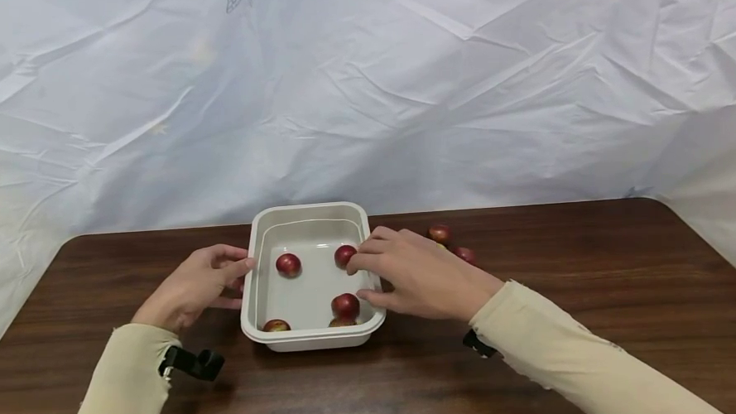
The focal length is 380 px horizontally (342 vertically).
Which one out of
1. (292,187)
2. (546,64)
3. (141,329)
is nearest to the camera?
(141,329)

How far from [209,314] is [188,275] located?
0.409ft

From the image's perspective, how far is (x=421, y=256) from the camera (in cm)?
37.5

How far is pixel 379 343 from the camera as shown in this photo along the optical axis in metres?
0.48

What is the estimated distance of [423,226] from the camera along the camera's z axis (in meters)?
0.60

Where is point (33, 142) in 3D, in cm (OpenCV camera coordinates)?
(-42.3, -9.0, 44.6)

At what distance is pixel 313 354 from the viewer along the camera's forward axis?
1.532 feet

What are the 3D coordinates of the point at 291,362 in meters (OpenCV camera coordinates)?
(-0.091, 0.207, 0.454)

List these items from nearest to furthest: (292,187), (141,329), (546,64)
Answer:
(141,329) < (546,64) < (292,187)

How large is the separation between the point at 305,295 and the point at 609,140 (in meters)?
0.45

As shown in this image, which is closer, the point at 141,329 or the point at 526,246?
the point at 141,329

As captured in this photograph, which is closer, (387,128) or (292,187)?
(387,128)

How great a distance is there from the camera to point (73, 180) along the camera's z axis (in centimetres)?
50.4

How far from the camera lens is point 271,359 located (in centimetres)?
45.8

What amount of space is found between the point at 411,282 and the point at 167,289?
0.24 meters

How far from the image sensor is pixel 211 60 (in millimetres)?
394

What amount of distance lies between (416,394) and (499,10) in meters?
0.45

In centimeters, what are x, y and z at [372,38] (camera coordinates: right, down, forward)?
(0.5, -20.2, 41.6)

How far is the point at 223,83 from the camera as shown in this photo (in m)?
0.44

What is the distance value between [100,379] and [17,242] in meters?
0.36

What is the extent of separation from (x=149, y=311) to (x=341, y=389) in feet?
0.76

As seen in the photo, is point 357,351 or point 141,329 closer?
point 141,329

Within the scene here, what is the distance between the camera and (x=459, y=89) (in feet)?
1.50
